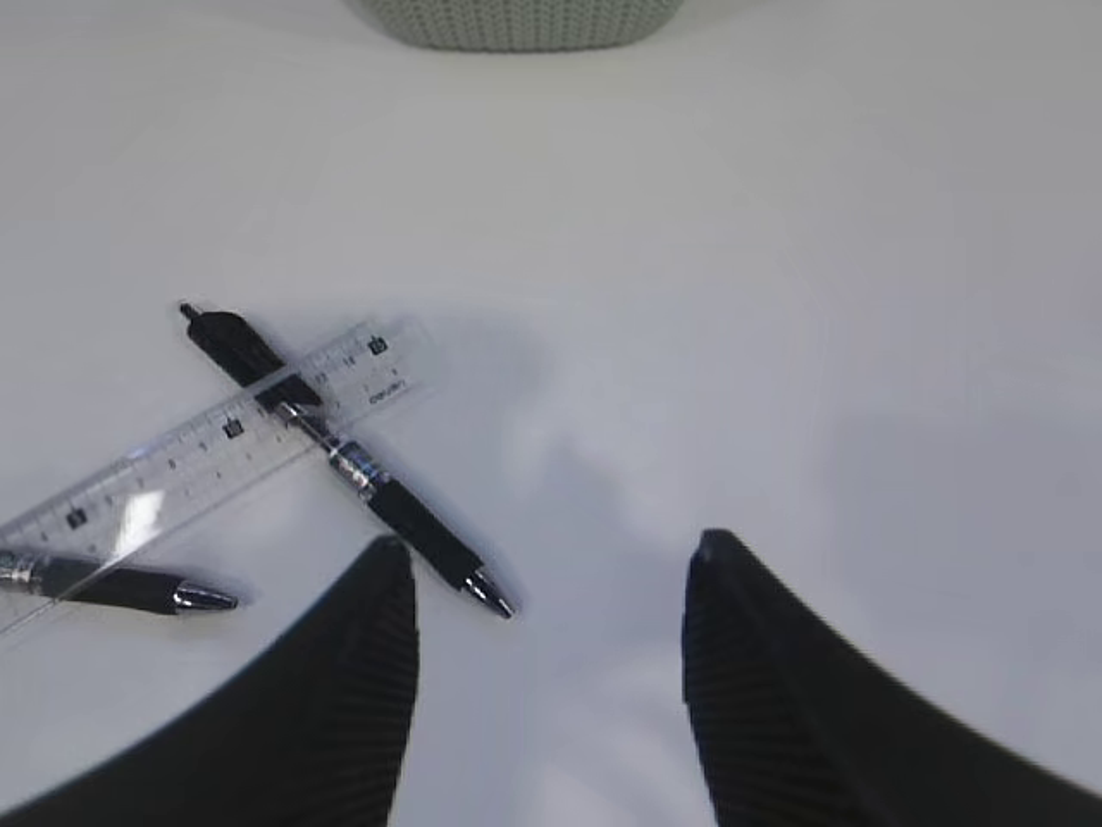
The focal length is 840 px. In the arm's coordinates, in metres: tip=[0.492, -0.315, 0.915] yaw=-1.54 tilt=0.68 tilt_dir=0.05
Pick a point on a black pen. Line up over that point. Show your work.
Black pen: pixel (346, 462)
Spot straight below the gripper: (546, 579)
Error right in the image ≈ -0.060 m
Error up in the image ≈ 0.035 m
Image right, in the arm's axes = (cos(yaw), sin(yaw)) = (cos(-1.54), sin(-1.54)) = (0.031, -1.000)
Image up, in the arm's axes = (-sin(yaw), cos(yaw)) = (1.000, 0.031)
Move = error right × image right + error up × image up = -0.060 × (0.031, -1.000) + 0.035 × (1.000, 0.031) = (0.033, 0.061) m
Goal = tip + move = (0.492, -0.315) + (0.033, 0.061) = (0.525, -0.254) m
Length of the move = √(0.033² + 0.061²) = 0.069 m
Lined up already (within 0.02 m)? 0.069 ≥ 0.02, so no
